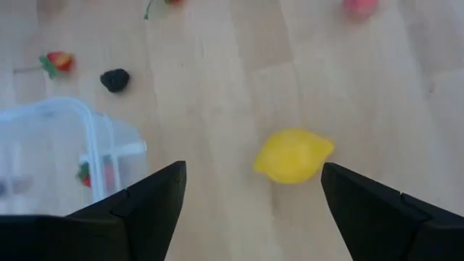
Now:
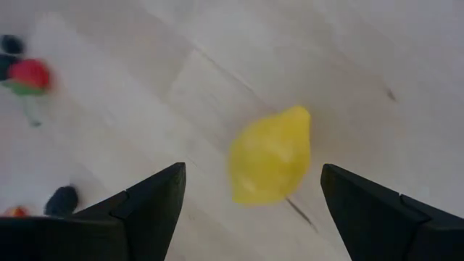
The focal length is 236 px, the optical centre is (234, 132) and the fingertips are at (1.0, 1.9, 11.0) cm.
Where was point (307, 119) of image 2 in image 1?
[331, 150]
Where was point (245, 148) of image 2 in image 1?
[279, 142]
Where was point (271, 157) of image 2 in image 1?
[297, 156]
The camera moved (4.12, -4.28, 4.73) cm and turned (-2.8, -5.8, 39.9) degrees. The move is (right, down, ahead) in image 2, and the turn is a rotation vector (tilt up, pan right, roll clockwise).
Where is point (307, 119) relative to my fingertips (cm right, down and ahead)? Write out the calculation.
Same point in image 1: (331, 150)
Lens distortion: small
Corrected for the turn = (331, 150) rotated by (2.8, 5.8, -39.9) degrees = (343, 62)
Shift in y = 62 - 119 = -57 px
Pixels from centre = 62 - 132 = -70 px
Depth = (focal length · move down - pixels from centre · move ahead) / shift = (236 · (-4.28) - (-70) · 4.73) / (-57) = (-1010.08 - (-331.1)) / (-57) = -678.98 / (-57) = 11.9 cm
Right of the camera = (x - centre x) · depth / focal length = (307 - 234) · 11.9 / 236 = 3.7 cm
Down from the camera = (y - centre y) · depth / focal length = (119 - 132) · 11.9 / 236 = -0.7 cm
From the fingertips = (right, down, depth) - fingertips = (3.7, -0.7, 11.9) - (1.0, 1.9, 11.0) = (2.7, -2.6, 0.9) cm
Between the fingers? no
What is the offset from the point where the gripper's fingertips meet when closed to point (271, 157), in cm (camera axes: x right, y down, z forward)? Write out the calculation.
Same point in image 1: (297, 156)
Lens distortion: small
Corrected for the turn = (297, 156) rotated by (2.8, 5.8, -39.9) degrees = (318, 90)
Shift in y = 90 - 157 = -67 px
Pixels from centre = 90 - 132 = -42 px
Depth = (focal length · move down - pixels from centre · move ahead) / shift = (236 · (-4.28) - (-42) · 4.73) / (-67) = (-1010.08 - (-198.66)) / (-67) = -811.42 / (-67) = 12.1 cm
Right of the camera = (x - centre x) · depth / focal length = (271 - 234) · 12.1 / 236 = 1.9 cm
Down from the camera = (y - centre y) · depth / focal length = (157 - 132) · 12.1 / 236 = 1.3 cm
From the fingertips = (right, down, depth) - fingertips = (1.9, 1.3, 12.1) - (1.0, 1.9, 11.0) = (0.9, -0.6, 1.1) cm
Between the fingers? maybe
